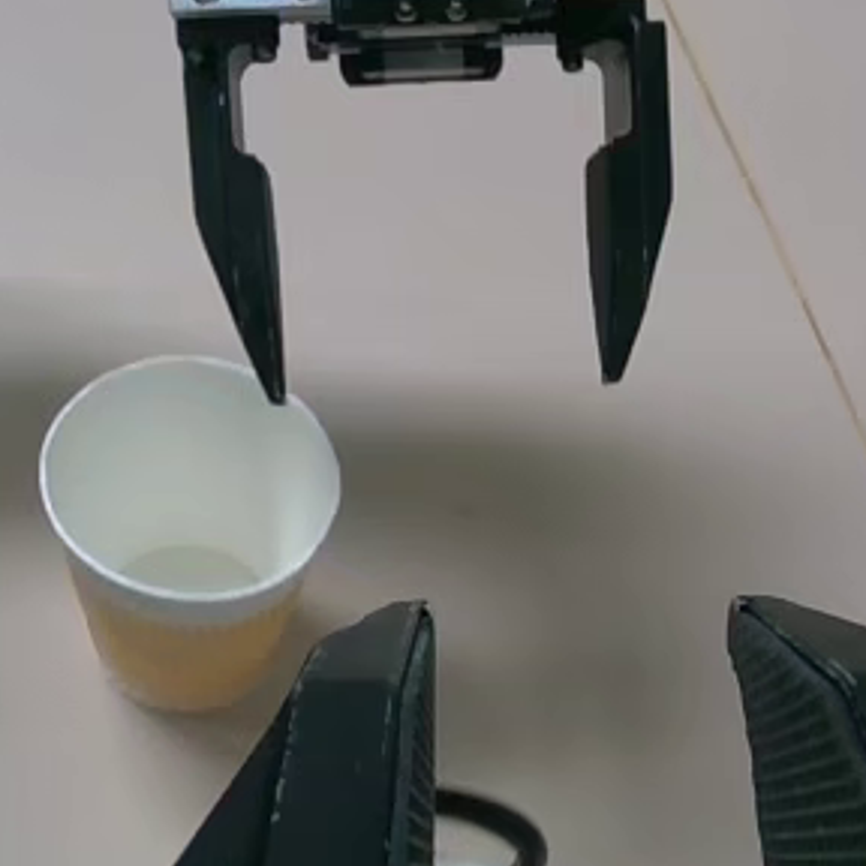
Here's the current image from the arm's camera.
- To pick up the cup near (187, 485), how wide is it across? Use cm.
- approximately 7.0 cm
